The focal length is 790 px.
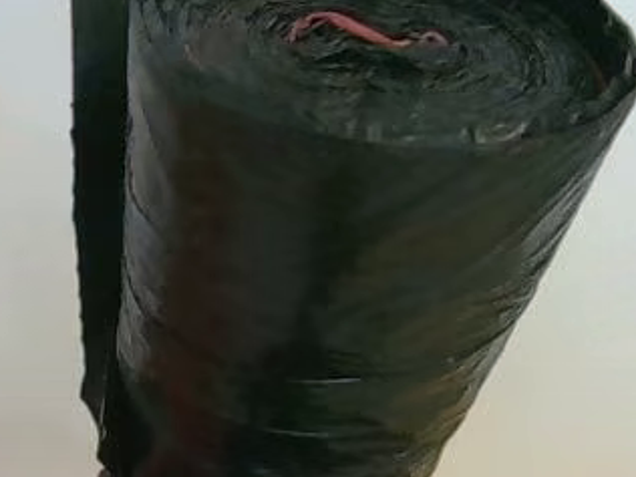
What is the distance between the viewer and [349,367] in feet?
0.268

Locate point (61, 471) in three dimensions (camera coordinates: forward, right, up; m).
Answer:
(0.282, -0.096, -0.088)

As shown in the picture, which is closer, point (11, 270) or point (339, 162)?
point (339, 162)

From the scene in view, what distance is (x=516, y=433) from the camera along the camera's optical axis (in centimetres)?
31.8

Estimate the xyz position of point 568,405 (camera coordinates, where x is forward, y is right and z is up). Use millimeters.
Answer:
(317, 96, -65)

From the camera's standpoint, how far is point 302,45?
8.3cm

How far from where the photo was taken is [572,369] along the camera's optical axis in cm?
30.9

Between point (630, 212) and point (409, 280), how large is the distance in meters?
0.228

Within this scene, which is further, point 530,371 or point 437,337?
point 530,371

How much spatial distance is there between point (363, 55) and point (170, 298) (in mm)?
32

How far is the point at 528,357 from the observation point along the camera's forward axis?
11.90 inches

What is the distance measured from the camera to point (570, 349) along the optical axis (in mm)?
305

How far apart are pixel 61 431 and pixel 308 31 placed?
0.229 meters

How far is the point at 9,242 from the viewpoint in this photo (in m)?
0.240

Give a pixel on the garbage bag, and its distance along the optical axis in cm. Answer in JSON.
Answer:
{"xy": [331, 258], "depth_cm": 7.3}

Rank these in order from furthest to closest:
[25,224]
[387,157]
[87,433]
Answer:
[87,433]
[25,224]
[387,157]

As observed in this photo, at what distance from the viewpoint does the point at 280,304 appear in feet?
0.253
